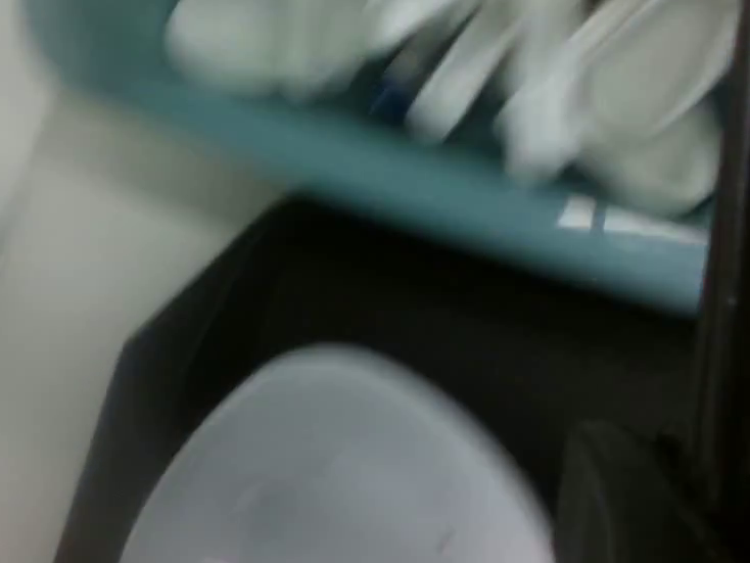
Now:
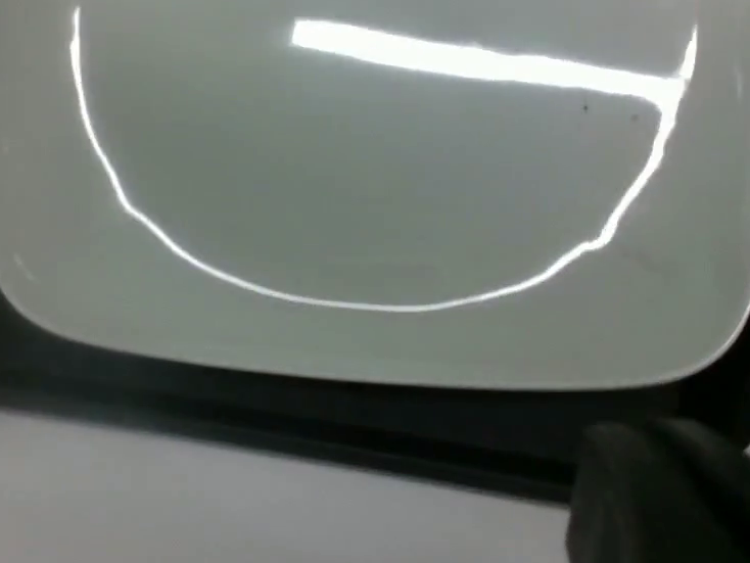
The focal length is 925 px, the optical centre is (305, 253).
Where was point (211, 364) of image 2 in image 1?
out of view
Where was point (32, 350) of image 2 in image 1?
out of view
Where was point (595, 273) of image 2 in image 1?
out of view
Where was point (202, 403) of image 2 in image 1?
out of view
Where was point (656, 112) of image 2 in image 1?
out of view
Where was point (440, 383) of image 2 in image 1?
out of view
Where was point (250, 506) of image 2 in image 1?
out of view
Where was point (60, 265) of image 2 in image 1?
out of view
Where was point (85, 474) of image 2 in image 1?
out of view
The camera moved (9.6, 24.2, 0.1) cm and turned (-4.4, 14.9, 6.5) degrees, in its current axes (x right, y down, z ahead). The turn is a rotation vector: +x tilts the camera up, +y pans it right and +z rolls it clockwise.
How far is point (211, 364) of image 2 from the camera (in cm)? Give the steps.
In image 1: out of view, so can't triangulate
Depth ≈ 30.0 cm
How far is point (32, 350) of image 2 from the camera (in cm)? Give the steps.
In image 1: out of view, so can't triangulate
Depth ≈ 30.3 cm
